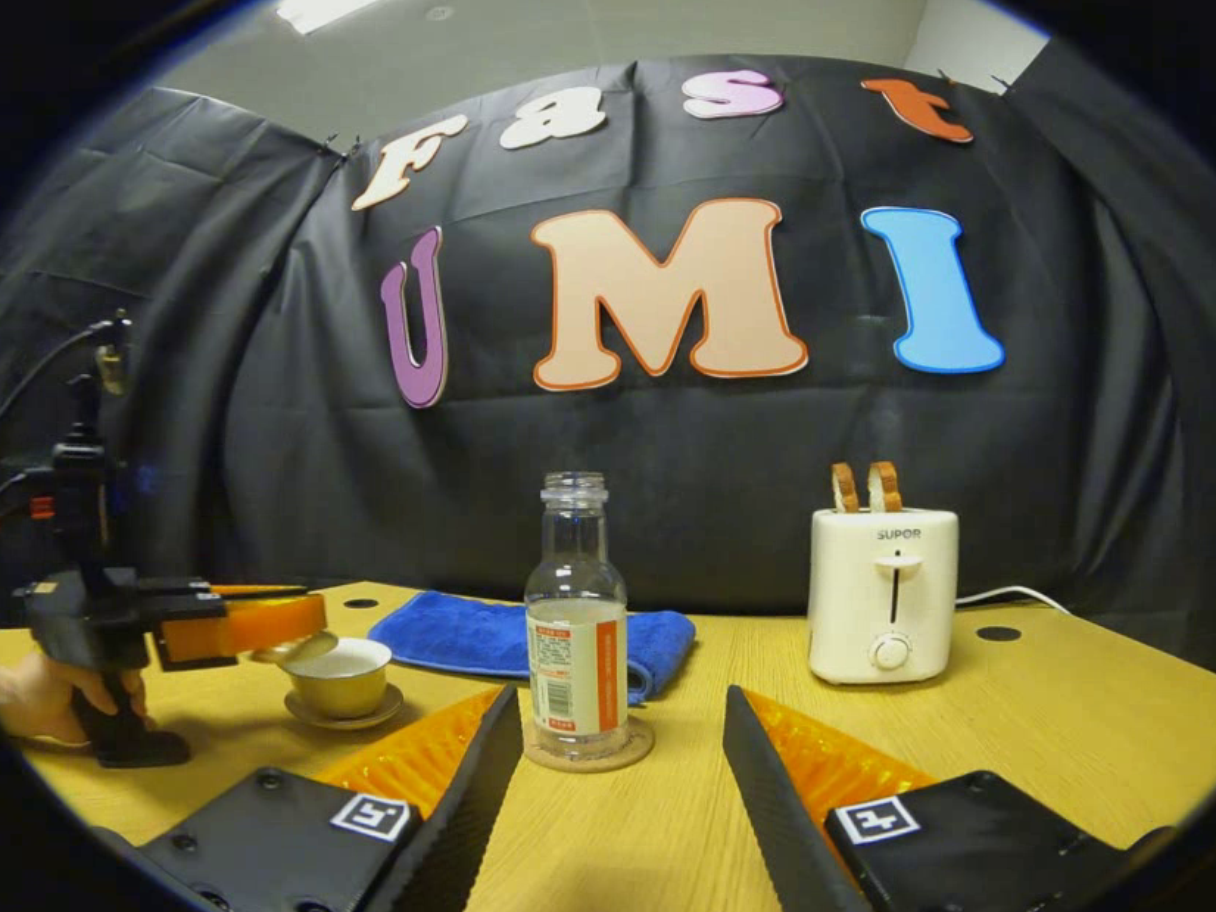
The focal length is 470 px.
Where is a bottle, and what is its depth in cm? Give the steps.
Location: (576, 621)
Edges: (527, 616), (626, 615)
Size in the image = √((626 − 527)² + (616 − 615)²) = 99 px
Actual size ≈ 5.8 cm
Distance from the camera = focal length × actual size ÷ size in the image = 470 × 5.8 ÷ 99 = 27.5 cm
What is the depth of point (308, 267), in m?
0.770
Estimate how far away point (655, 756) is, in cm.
26.2
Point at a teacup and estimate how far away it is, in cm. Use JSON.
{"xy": [340, 677], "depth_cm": 24.0}
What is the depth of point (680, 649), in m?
0.425
